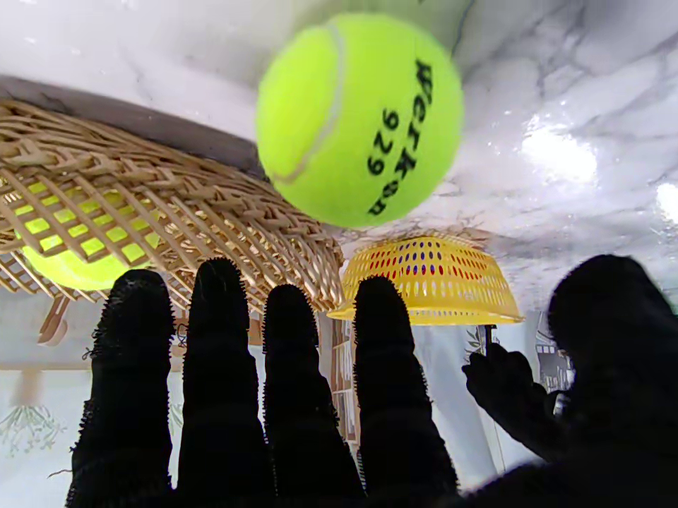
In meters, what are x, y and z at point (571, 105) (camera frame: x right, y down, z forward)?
(0.097, -0.062, 0.169)

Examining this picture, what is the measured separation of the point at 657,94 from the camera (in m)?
0.163

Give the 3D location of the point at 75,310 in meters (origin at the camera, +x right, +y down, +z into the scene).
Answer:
(-0.433, 0.094, 0.600)

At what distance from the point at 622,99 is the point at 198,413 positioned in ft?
0.639

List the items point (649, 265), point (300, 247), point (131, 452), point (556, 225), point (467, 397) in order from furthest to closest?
point (467, 397) → point (649, 265) → point (556, 225) → point (300, 247) → point (131, 452)

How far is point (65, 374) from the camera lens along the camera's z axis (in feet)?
1.852

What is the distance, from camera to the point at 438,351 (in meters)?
1.285

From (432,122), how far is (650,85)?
110mm

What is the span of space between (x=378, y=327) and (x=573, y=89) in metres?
0.125

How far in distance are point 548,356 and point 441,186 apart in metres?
2.308

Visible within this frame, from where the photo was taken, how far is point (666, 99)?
16.6cm

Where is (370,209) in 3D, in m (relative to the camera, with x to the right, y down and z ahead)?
(0.009, -0.013, 0.119)

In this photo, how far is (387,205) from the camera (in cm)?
12.0

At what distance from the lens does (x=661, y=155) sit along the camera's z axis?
0.210m

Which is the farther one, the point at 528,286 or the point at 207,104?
the point at 528,286

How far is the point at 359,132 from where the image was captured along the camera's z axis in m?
0.103

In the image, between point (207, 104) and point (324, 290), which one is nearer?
point (207, 104)

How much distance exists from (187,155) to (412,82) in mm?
141

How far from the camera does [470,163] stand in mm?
221

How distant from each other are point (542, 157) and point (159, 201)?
0.196 meters

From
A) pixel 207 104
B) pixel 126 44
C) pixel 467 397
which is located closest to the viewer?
pixel 126 44

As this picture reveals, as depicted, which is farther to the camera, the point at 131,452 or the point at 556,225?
the point at 556,225

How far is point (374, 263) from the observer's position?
14.51 inches
